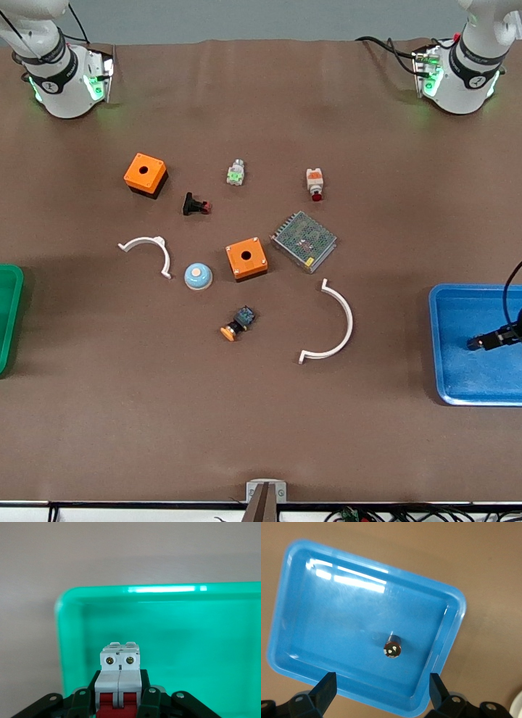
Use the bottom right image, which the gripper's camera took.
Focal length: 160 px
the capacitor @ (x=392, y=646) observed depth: 27 cm.
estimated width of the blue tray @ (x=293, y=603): 33 cm.
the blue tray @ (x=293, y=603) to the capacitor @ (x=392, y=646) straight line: 21 cm.
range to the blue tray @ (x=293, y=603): 31 cm.
